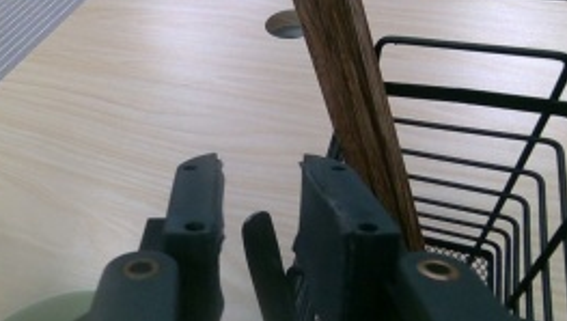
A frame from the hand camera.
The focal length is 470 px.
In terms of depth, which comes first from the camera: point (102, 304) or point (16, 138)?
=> Point (102, 304) is in front.
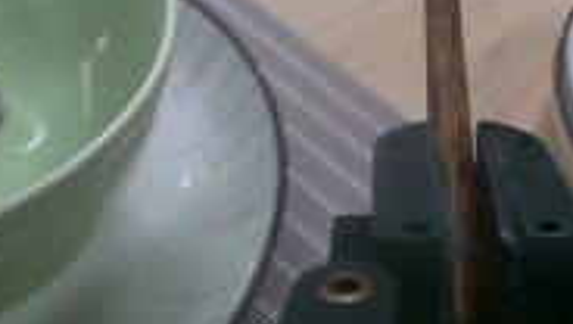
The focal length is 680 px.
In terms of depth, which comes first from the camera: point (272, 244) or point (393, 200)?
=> Point (393, 200) is in front.
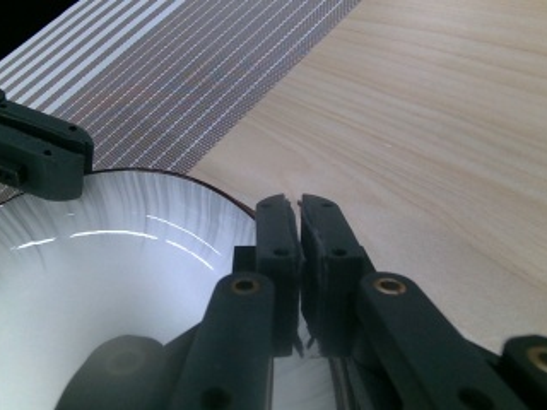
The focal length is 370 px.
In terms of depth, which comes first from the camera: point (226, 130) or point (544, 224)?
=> Point (544, 224) is in front.
